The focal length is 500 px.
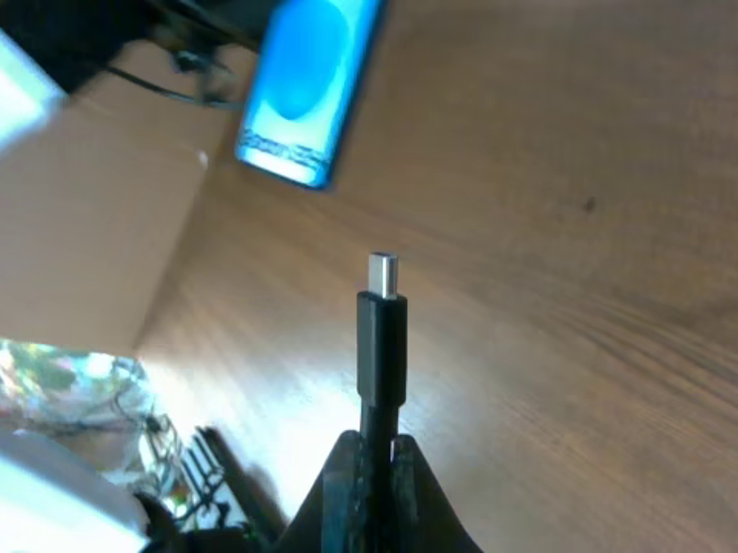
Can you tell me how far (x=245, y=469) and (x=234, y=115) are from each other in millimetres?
591

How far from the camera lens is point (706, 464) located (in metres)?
0.280

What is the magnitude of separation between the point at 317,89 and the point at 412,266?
29.2 centimetres

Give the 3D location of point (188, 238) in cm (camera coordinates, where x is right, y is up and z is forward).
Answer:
(-31.9, 6.7, 89.6)

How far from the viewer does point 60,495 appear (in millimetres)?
375

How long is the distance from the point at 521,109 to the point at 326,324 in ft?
0.979

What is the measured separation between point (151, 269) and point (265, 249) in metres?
0.336

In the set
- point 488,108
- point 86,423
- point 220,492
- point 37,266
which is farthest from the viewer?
point 86,423

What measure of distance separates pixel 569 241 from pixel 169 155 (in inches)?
28.20

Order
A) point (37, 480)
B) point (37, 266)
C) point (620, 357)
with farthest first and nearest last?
point (37, 266), point (37, 480), point (620, 357)

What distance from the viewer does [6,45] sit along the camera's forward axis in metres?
0.274

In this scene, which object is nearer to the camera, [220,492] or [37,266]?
[220,492]

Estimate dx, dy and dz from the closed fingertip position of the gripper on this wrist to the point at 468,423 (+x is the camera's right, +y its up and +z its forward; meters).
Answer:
(0.077, -0.084, 0.306)

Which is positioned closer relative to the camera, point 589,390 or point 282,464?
point 589,390

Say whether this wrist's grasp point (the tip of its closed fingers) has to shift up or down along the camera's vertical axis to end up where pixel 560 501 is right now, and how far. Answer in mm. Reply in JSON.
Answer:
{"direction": "down", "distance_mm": 118}

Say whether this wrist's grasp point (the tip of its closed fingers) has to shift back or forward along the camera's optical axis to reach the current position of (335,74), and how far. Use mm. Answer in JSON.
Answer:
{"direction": "forward", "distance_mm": 112}

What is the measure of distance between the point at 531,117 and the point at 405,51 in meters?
0.225

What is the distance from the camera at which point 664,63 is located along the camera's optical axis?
0.360m

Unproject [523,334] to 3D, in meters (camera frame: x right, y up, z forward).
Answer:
(0.121, -0.045, 0.386)

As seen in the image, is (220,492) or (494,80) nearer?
(494,80)

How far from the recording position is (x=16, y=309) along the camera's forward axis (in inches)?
32.17

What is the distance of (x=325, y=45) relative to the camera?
0.213 m

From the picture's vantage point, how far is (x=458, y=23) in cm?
53.6

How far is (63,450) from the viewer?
41.2 cm

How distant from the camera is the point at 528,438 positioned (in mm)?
361

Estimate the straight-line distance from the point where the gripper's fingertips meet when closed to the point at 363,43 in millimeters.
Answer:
170

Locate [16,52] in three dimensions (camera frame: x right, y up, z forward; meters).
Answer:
(-0.192, 0.122, 0.277)
